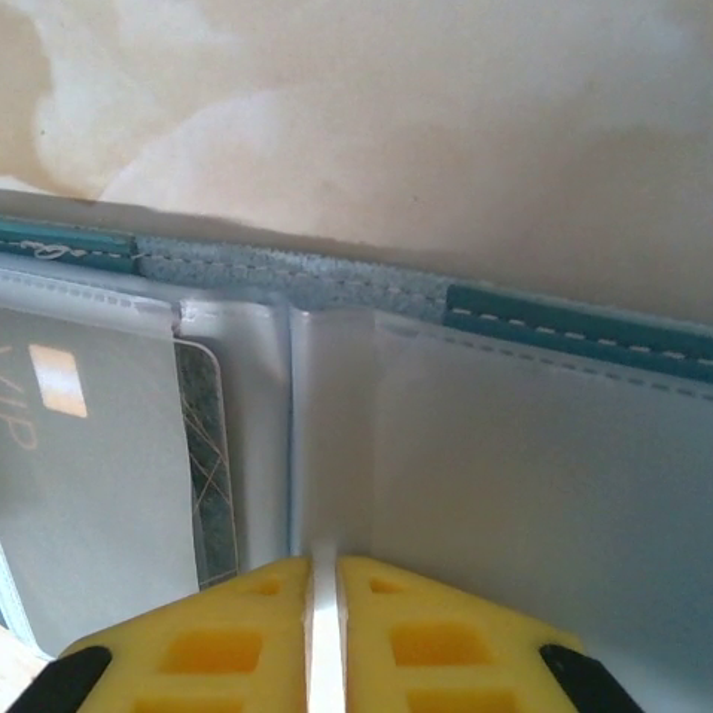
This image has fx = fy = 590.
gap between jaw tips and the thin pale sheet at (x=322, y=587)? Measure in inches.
approximately 0.1 in
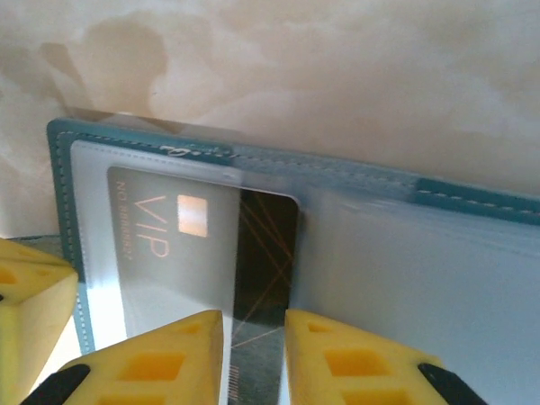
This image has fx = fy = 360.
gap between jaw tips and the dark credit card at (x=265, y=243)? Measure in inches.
approximately 0.9 in
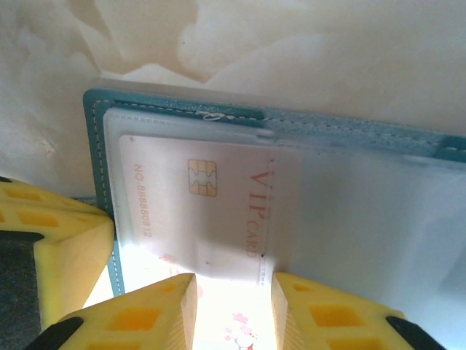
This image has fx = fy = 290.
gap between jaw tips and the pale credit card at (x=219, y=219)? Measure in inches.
approximately 0.9 in
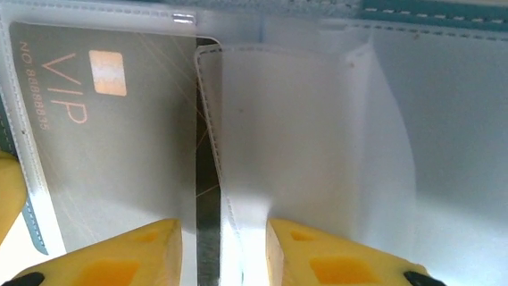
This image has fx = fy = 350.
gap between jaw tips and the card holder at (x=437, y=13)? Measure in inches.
approximately 2.8 in
